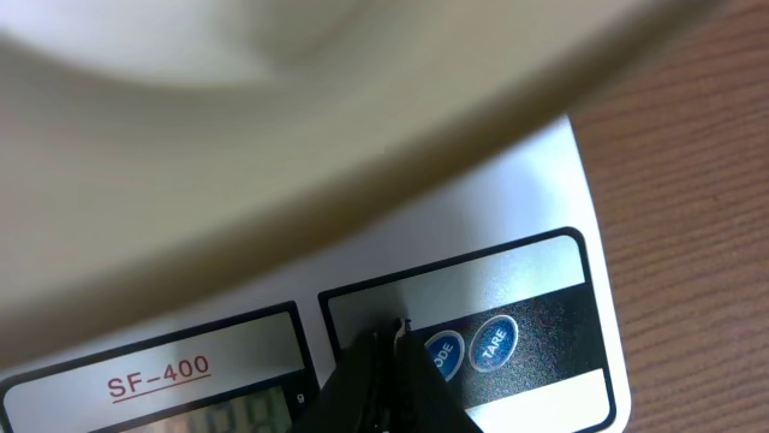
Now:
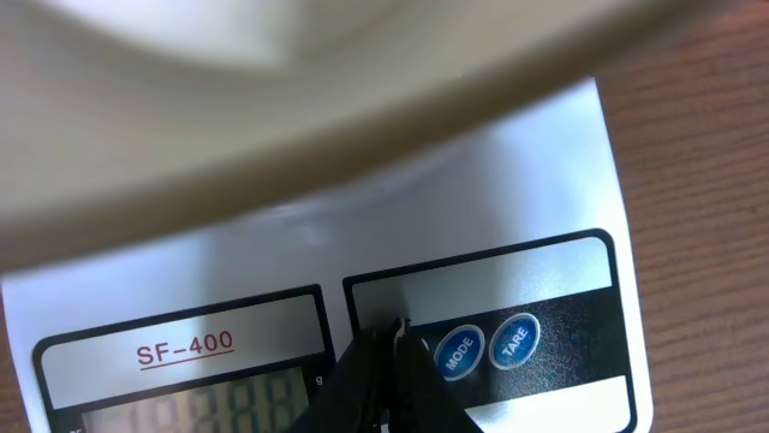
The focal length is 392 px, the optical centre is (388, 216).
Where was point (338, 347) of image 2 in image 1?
[318, 362]
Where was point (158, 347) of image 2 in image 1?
[129, 377]
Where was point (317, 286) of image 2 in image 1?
[293, 303]
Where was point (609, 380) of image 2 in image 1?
[587, 374]
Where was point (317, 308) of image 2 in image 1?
[294, 325]
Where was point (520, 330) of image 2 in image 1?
[499, 332]
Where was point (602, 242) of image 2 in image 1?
[573, 239]
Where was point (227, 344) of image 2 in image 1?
[203, 369]
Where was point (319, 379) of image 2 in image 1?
[300, 397]
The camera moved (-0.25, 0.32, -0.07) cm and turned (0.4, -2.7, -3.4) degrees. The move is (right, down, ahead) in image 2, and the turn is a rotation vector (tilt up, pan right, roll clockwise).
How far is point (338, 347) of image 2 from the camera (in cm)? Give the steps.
Match in image 1: (318, 362)
Lens distortion: small
With the camera's turn undone = (318, 362) rotated by (-0.4, 2.7, 3.4) degrees = (328, 360)
Shift in y = 360 - 347 = 13 px
Pixels from centre = 360 - 216 = 144 px
Depth = (focal length · move down - pixels from centre · move ahead) / shift = (392 · 0.32 - 144 · (-0.07)) / 13 = (125.44 - (-10.08)) / 13 = 135.52 / 13 = 10.4 cm
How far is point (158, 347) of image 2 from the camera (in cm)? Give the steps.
Match in image 1: (129, 377)
Lens distortion: small
With the camera's turn undone = (129, 377) rotated by (-0.4, 2.7, 3.4) degrees = (145, 361)
Shift in y = 361 - 347 = 14 px
Pixels from centre = 361 - 216 = 145 px
Depth = (focal length · move down - pixels from centre · move ahead) / shift = (392 · 0.32 - 145 · (-0.07)) / 14 = (125.44 - (-10.15)) / 14 = 135.59 / 14 = 9.7 cm
